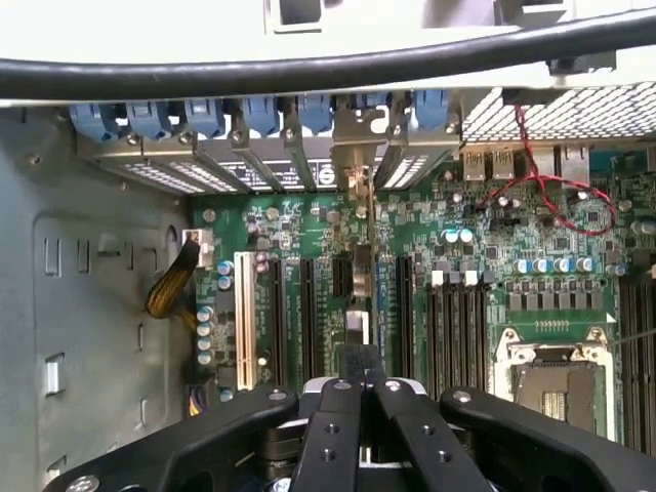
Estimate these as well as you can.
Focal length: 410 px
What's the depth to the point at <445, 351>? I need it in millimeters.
roughly 261mm
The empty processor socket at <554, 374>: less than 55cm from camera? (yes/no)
yes
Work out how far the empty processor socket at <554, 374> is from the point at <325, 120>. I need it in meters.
roughly 0.225m
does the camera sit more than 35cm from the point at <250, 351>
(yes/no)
no
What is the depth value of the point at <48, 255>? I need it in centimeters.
roughly 14.4cm
